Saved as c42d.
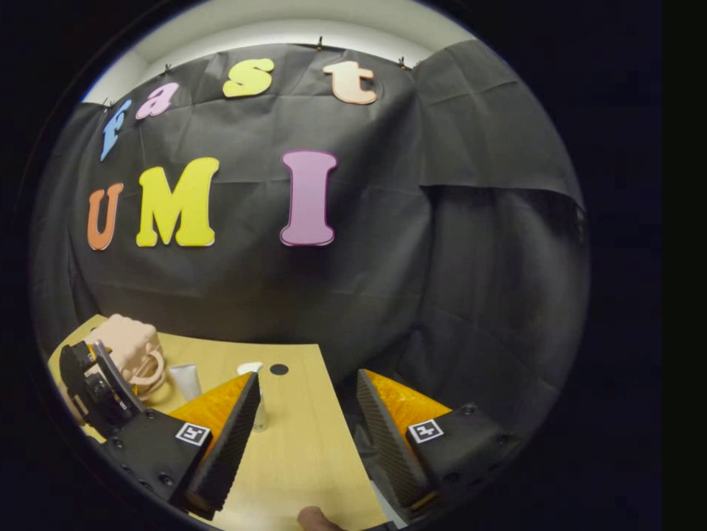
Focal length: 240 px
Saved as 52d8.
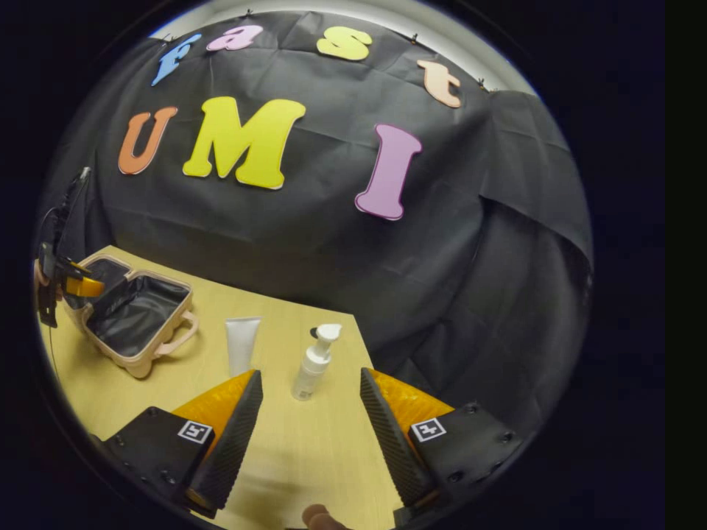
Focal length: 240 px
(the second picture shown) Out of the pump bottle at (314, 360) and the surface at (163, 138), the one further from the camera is the surface at (163, 138).
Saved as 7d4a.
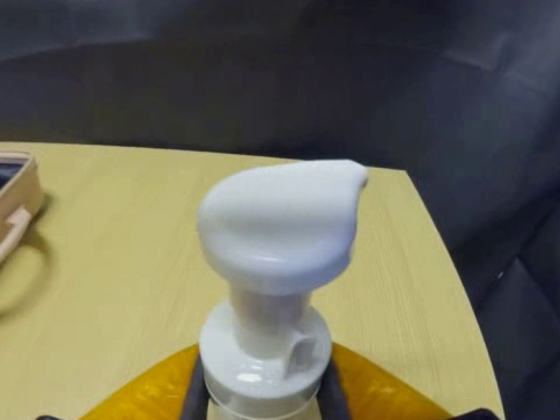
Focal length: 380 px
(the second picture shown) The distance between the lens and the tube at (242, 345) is 14 in.
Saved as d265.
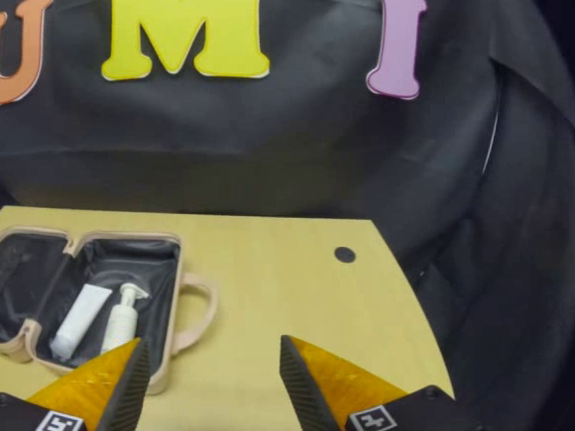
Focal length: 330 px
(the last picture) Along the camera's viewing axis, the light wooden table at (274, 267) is 27 in out.
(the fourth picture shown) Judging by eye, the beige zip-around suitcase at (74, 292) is 18 in from the camera.
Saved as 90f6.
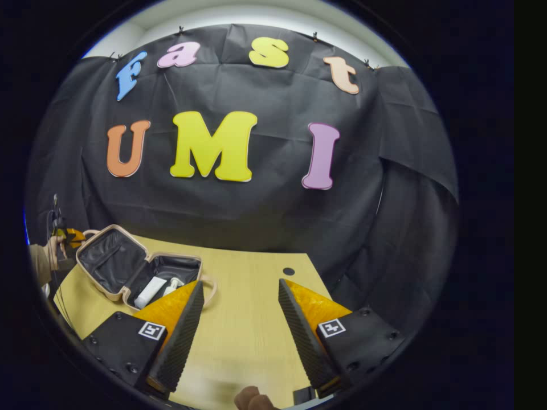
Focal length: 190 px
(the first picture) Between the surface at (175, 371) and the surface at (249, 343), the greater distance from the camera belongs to the surface at (249, 343).
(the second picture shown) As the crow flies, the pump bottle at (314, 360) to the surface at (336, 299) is 19 in.
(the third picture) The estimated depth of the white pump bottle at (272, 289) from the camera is 3 in.
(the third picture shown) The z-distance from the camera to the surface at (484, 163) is 26 in.
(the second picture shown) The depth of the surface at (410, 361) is 44 in.
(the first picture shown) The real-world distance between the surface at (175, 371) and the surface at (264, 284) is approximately 18 in.
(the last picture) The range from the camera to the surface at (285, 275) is 30 in.
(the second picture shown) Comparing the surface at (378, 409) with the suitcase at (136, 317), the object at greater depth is the suitcase at (136, 317).
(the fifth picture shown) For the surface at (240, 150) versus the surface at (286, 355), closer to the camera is the surface at (286, 355).
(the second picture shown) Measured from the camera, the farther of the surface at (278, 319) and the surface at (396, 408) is the surface at (278, 319).
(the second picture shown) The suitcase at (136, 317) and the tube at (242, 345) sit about 13 in from each other.
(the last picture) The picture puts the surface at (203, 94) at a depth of 25 in.
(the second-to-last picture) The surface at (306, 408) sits 4 in from the camera.
